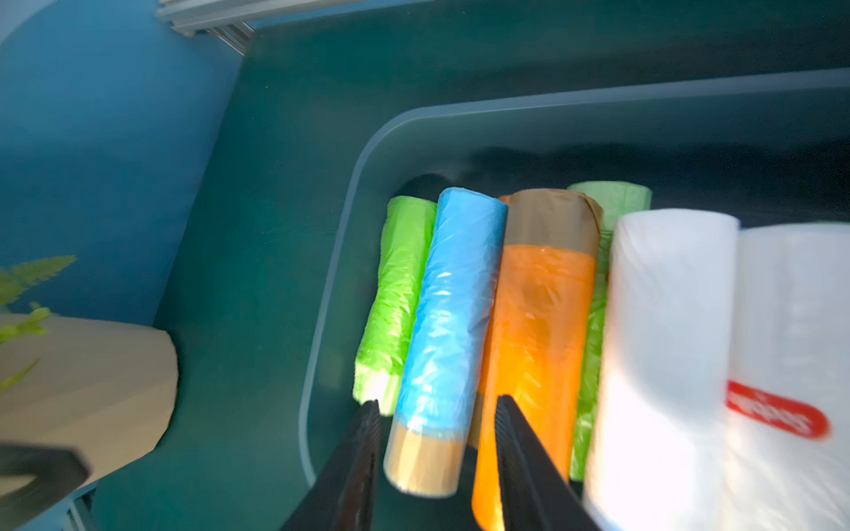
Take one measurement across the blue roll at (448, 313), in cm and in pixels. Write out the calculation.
Actual span: about 3.8 cm
Edges: (418, 307), (488, 321)
Span in pixels = sqrt((488 - 418)^2 + (321 - 307)^2) = 71 px
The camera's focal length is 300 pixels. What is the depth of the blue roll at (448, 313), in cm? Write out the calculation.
Distance = focal length * actual span / span in pixels = 300 * 3.8 / 71 = 16.1 cm
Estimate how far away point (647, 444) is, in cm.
11.1
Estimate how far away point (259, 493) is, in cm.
29.7
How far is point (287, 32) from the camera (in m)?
0.415
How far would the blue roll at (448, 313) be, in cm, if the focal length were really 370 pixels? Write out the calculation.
Distance = focal length * actual span / span in pixels = 370 * 3.8 / 71 = 19.8 cm
